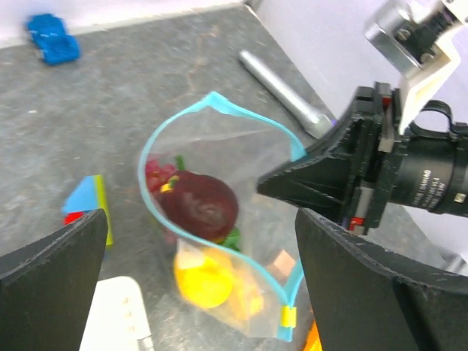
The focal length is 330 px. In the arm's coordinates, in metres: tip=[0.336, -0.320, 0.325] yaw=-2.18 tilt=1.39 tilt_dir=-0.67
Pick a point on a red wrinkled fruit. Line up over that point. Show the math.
Red wrinkled fruit: at (199, 204)
Where the gripper would land: (131, 292)
Offset right in the picture ≈ 0.051 m
Offset up in the picture ≈ 0.078 m
Picture right, in the arm's axes = (cos(yaw), sin(yaw)) = (cos(-2.18), sin(-2.18)) = (-0.572, -0.820)
Picture up, in the arm's axes = (-sin(yaw), cos(yaw)) = (0.820, -0.572)
Move = offset right × picture right + offset up × picture up = 0.051 × (-0.572, -0.820) + 0.078 × (0.820, -0.572) = (0.035, -0.086) m
New position = tip + move = (0.336, -0.320) + (0.035, -0.086) = (0.371, -0.406) m
Distance to move = √(0.035² + (-0.086)²) = 0.093 m
Lined up already (within 0.02 m)? 0.093 ≥ 0.02, so no
